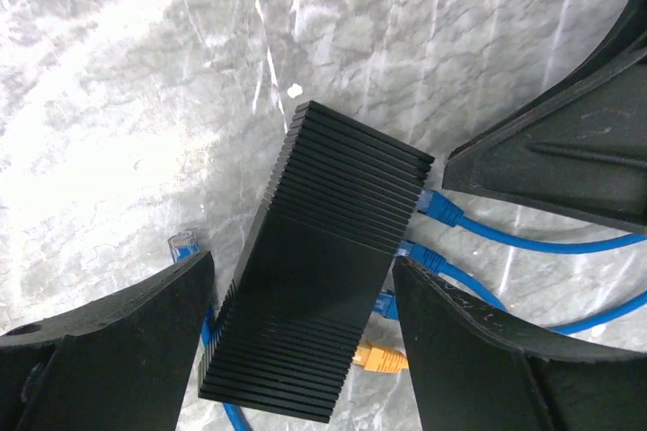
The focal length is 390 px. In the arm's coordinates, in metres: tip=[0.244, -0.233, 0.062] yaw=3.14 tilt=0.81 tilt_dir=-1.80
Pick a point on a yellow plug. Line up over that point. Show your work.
Yellow plug: pixel (381, 359)
Going straight down, the gripper lands at: (292, 252)
Gap right in the picture ~ 0.049 m
Gap up in the picture ~ -0.062 m
Picture right, in the arm's axes = (cos(yaw), sin(yaw)) = (cos(3.14), sin(3.14)) = (-1.000, 0.002)
Picture up, in the arm's axes = (-sin(yaw), cos(yaw)) = (-0.002, -1.000)
Move = gap right * picture right + gap up * picture up = 0.049 * (-1.000, 0.002) + (-0.062) * (-0.002, -1.000) = (-0.049, 0.062) m
Target = tip + move = (0.244, -0.233) + (-0.049, 0.062) = (0.195, -0.171) m
Length of the move = sqrt((-0.049)**2 + 0.062**2) = 0.079 m
Lined up already (within 0.02 m)? 0.079 >= 0.02, so no
